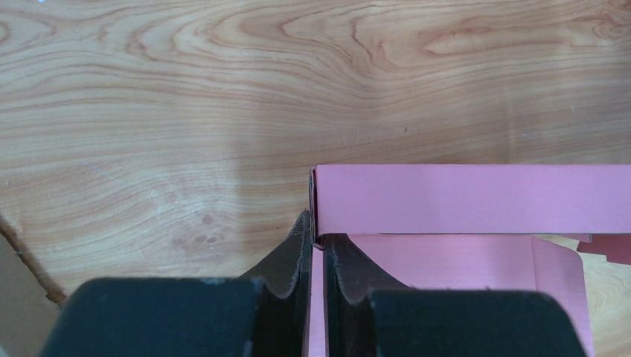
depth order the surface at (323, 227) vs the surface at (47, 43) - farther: the surface at (47, 43)
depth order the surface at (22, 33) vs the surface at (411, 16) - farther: the surface at (411, 16)
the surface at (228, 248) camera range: 6.8 inches
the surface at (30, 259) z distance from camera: 6.1 inches
